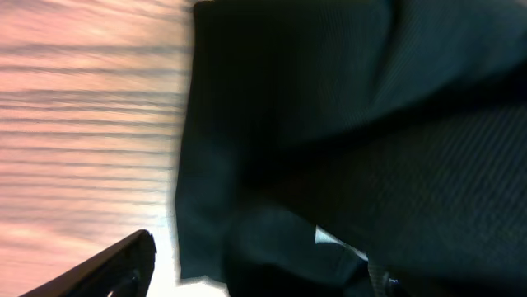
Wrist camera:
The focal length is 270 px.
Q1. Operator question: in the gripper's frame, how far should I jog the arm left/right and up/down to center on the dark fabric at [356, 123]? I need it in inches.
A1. It's 1.8 in to the right and 1.1 in up.

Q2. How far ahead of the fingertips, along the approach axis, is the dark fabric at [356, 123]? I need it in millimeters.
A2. Around 50 mm forward.

